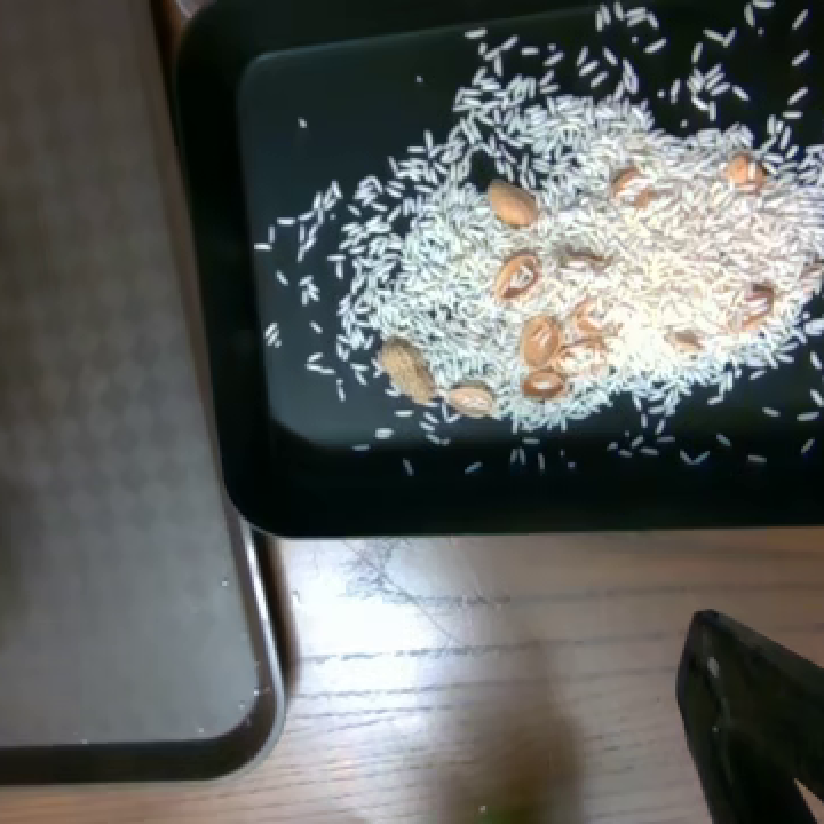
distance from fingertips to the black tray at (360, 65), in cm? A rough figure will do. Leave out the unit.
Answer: 24
